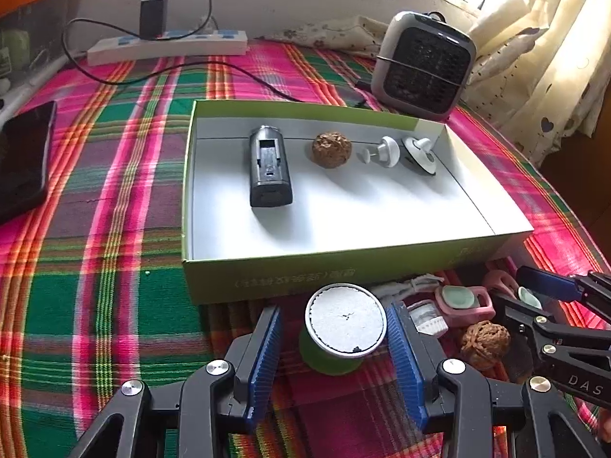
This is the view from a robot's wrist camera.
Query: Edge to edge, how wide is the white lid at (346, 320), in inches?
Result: 1.2
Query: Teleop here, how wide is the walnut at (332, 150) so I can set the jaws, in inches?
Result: 1.2
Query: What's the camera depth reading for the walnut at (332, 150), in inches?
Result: 8.4
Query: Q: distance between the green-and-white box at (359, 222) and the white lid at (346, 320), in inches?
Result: 4.1
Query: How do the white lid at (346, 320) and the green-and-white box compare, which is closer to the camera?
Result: white lid
